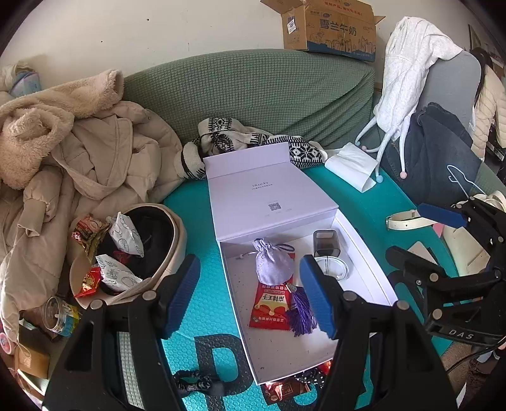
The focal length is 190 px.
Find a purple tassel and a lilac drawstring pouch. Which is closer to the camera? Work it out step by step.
Purple tassel: at (301, 317), depth ≈ 24.5 cm
Lilac drawstring pouch: at (274, 264), depth ≈ 27.4 cm
Compare the depths: 24.5 < 27.4
Closer to the camera: purple tassel
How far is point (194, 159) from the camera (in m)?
0.44
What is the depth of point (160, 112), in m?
0.45
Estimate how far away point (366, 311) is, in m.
0.06
